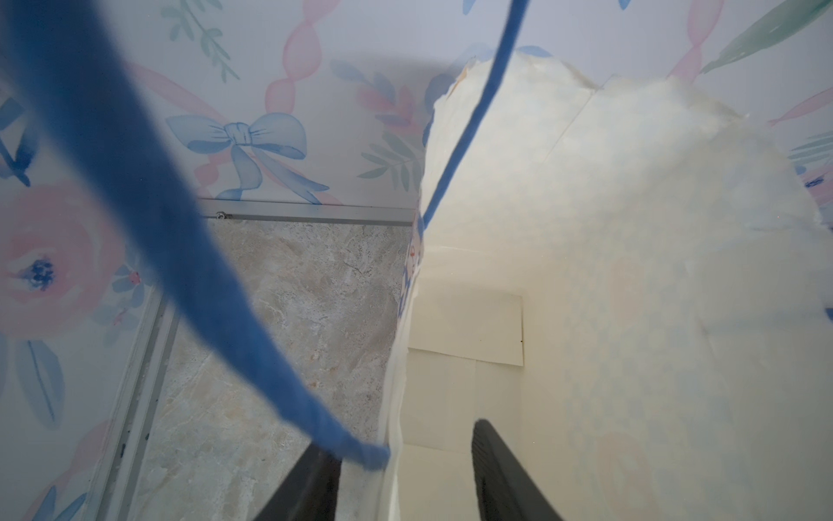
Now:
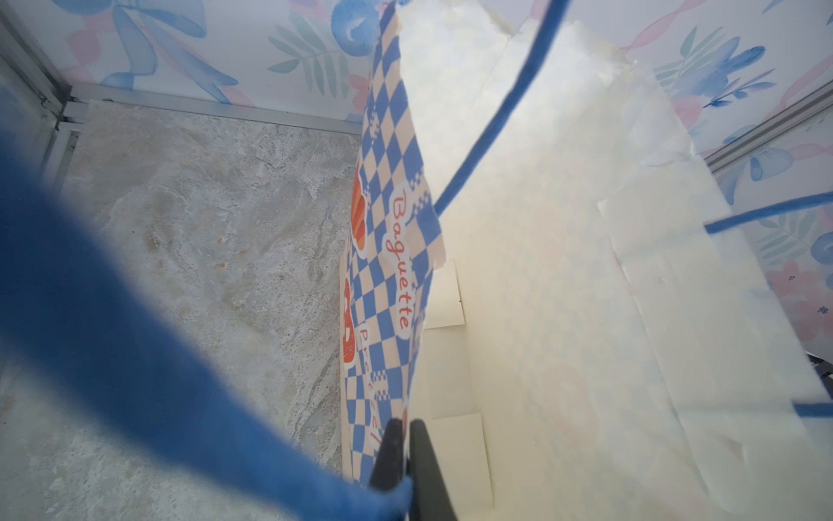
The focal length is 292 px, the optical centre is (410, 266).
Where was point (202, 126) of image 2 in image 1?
[297, 234]
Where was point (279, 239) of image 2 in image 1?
[366, 354]
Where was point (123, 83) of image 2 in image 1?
[234, 195]
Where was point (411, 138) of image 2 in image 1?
moved
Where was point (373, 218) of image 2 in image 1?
moved
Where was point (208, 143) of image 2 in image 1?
[302, 252]
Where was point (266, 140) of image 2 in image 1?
[353, 243]
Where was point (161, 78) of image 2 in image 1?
[263, 190]
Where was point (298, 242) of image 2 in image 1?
[384, 355]
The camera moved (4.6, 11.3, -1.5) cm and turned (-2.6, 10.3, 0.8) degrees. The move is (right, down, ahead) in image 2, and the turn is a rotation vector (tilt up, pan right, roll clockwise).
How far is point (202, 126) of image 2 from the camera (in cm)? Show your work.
Match in image 1: (297, 234)
Lens distortion: small, but non-square pixels can throw off triangulation
Estimated depth ≈ 37.3 cm
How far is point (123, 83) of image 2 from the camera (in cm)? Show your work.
Match in image 1: (234, 195)
Lens distortion: small, but non-square pixels can throw off triangulation
Estimated depth ≈ 37.1 cm
